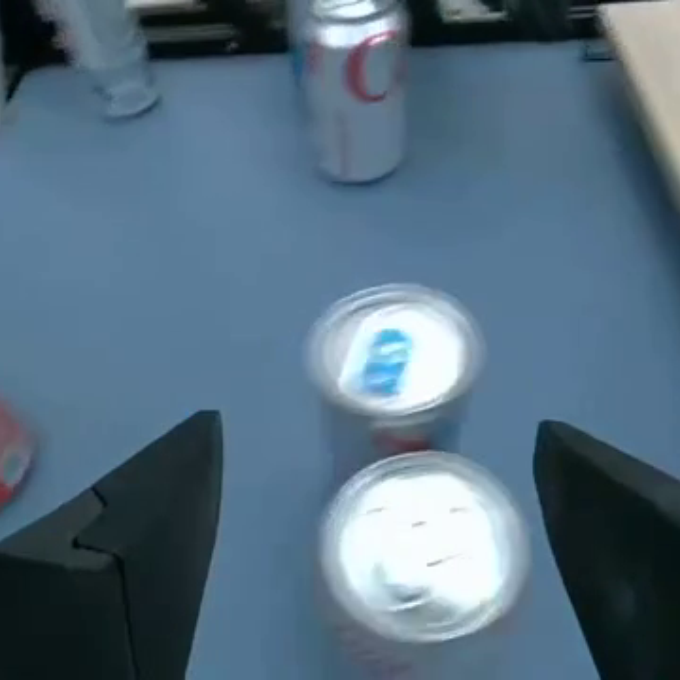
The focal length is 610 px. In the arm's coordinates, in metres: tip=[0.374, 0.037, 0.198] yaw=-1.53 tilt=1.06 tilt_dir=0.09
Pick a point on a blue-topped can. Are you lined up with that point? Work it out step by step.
Blue-topped can: at (393, 340)
Where the gripper would land if lowered straight down: (392, 588)
Offset right in the image: about 0.005 m
Offset up in the image: about 0.075 m
Image right, in the arm's axes = (cos(yaw), sin(yaw)) = (cos(-1.53), sin(-1.53)) = (0.041, -0.999)
Image up, in the arm's axes = (-sin(yaw), cos(yaw)) = (0.999, 0.041)
Move = offset right * image right + offset up * image up = 0.005 * (0.041, -0.999) + 0.075 * (0.999, 0.041) = (0.075, -0.002) m
Goal = tip + move = (0.374, 0.037) + (0.075, -0.002) = (0.449, 0.035) m
Distance to move = sqrt(0.075^2 + (-0.002)^2) = 0.075 m
Lined up (within 0.02 m)? 0.075 >= 0.02, so no
